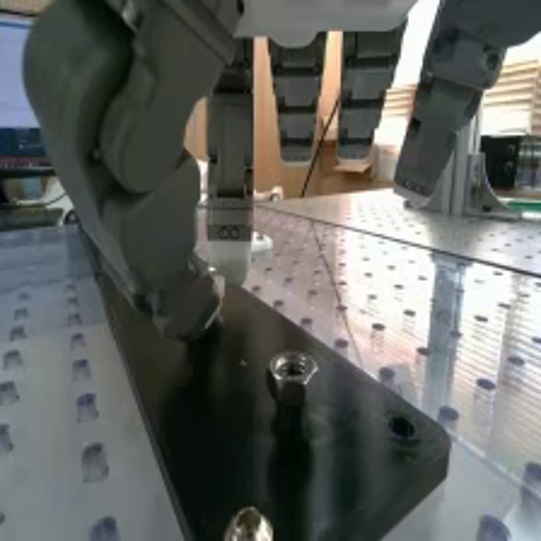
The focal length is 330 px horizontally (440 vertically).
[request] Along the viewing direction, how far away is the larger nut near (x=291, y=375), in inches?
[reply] 3.7in.
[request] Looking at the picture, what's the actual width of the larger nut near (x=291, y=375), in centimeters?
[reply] 1.1cm.
